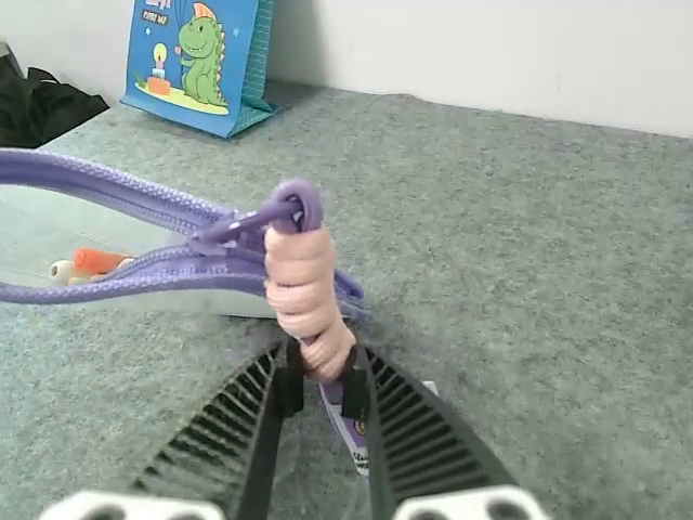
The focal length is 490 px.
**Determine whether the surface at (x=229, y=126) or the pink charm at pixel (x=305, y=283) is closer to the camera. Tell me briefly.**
The pink charm at pixel (x=305, y=283) is nearer the lens.

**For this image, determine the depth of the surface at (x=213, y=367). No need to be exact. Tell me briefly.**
Close to 31 cm.

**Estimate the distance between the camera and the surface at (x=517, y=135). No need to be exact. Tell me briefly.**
Roughly 45 cm.

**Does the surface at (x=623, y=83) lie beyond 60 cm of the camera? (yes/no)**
no

